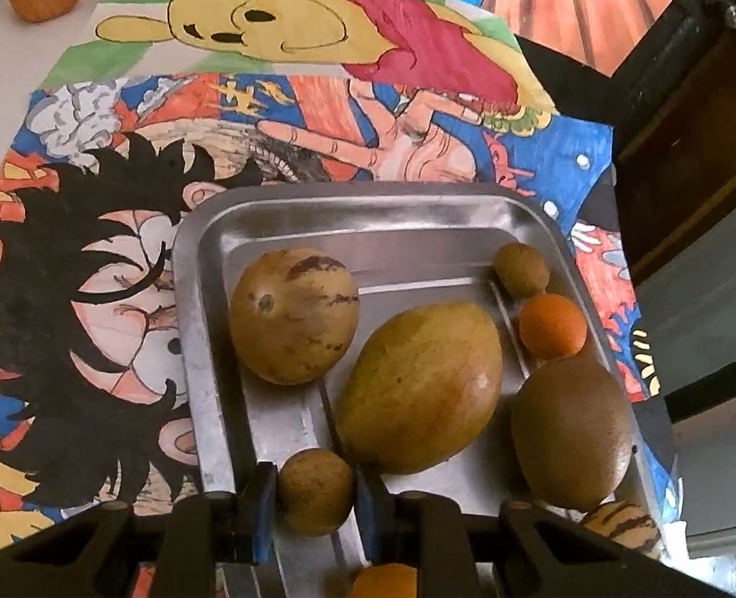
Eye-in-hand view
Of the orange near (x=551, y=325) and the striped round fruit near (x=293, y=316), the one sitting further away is the orange.
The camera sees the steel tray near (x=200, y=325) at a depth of 17.0 cm.
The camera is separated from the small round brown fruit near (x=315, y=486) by 12.8 cm.
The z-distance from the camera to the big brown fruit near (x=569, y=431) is 16.3 cm.
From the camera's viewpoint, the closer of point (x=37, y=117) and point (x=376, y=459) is point (x=376, y=459).
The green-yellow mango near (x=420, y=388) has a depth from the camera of 14.8 cm.
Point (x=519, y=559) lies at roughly 7.5 cm from the camera.
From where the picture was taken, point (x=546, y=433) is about 16.6 cm away.
